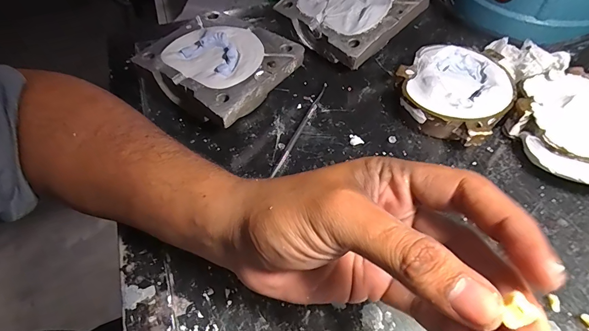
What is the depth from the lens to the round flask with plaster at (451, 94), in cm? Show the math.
Edge pixels: (400, 95), (515, 95)
Real span parallel to the image plane ≈ 10.5 cm
Span in the image = 515 - 400 = 115 px
Focal length ≈ 350 px
Distance = focal length * real span / span in the image = 350 * 10.5 / 115 = 32.0 cm
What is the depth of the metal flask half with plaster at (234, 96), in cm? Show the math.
Edge pixels: (131, 60), (303, 48)
Real span parallel to the image plane ≈ 17.0 cm
Span in the image = sqrt((303 - 131)^2 + (60 - 48)^2) = 172 px
Distance = focal length * real span / span in the image = 350 * 17.0 / 172 = 34.6 cm
